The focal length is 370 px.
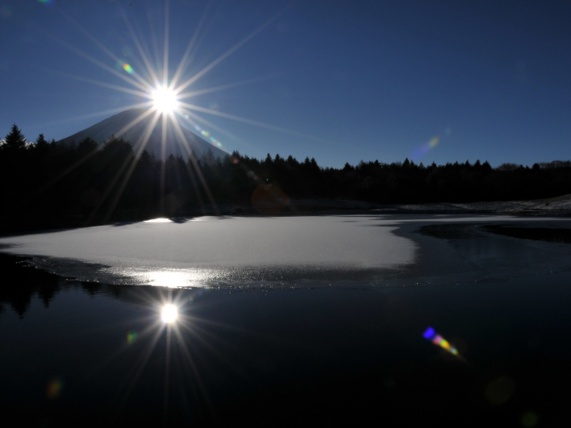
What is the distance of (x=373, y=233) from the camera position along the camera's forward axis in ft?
59.0

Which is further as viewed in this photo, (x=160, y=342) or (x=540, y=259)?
(x=540, y=259)

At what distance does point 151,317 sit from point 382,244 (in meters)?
9.63

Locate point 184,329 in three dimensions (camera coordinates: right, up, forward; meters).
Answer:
(-1.44, -1.65, 5.28)

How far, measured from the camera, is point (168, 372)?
399 centimetres

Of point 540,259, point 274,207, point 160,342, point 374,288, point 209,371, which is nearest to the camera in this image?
point 209,371

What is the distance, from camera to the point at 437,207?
178ft

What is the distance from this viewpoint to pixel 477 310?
18.8 ft

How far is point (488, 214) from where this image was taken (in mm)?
42139

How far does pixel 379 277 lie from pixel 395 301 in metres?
1.82

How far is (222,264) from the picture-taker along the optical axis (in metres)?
10.0

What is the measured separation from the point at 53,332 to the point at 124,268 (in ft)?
14.9

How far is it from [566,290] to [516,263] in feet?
9.06

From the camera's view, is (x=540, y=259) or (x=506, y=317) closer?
(x=506, y=317)

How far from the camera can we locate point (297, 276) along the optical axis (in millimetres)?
8425

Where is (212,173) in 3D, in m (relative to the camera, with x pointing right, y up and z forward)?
(-14.68, 8.13, 74.46)

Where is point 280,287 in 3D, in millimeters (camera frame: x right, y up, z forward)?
(-104, -1509, 7534)

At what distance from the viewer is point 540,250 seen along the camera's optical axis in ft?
38.5

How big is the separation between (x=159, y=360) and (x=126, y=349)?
1.93 feet

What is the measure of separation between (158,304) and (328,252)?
21.1 ft

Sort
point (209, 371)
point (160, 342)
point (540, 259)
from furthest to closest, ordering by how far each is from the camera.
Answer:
1. point (540, 259)
2. point (160, 342)
3. point (209, 371)

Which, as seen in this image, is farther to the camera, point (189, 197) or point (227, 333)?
point (189, 197)

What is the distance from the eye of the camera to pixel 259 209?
189 ft
